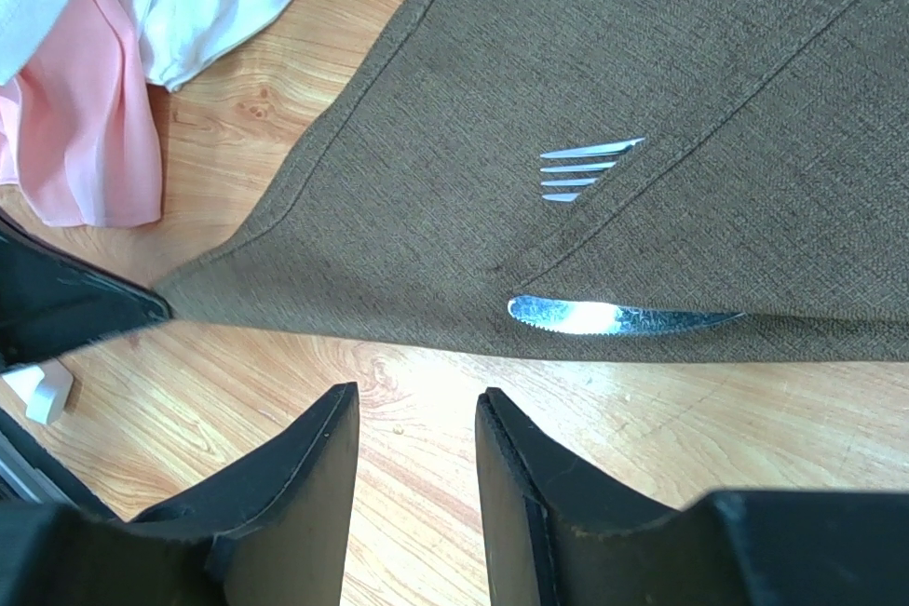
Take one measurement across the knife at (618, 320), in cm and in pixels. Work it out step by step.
Physical span ≈ 7.5 cm
Opposite edges: (508, 311), (710, 328)
Apparent span = sqrt((710 - 508)^2 + (328 - 311)^2) = 203 px
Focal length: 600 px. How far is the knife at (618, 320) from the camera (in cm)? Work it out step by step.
Distance from the camera = focal length * physical span / apparent span = 600 * 7.5 / 203 = 22.2 cm
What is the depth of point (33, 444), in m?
0.463
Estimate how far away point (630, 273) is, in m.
0.214
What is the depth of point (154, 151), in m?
0.366
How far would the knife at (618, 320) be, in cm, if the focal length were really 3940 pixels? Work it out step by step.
Distance from the camera = focal length * physical span / apparent span = 3940 * 7.5 / 203 = 145.6 cm
